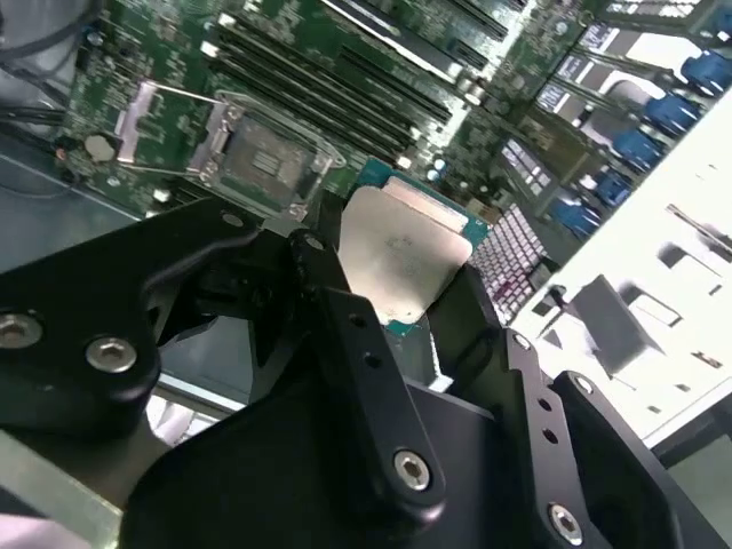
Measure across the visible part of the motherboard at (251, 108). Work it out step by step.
True size: about 33.0 cm
Edges: (69, 108), (528, 108)
Size in pixels = 528 - 69 = 459 px
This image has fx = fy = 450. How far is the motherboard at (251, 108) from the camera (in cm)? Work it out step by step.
Depth = focal length * true size / size in pixels = 450 * 33.0 / 459 = 32.4 cm
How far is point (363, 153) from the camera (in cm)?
33.7
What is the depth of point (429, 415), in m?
0.08
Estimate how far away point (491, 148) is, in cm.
33.5
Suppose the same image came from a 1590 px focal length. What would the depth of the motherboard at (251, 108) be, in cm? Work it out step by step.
Depth = focal length * true size / size in pixels = 1590 * 33.0 / 459 = 114.3 cm
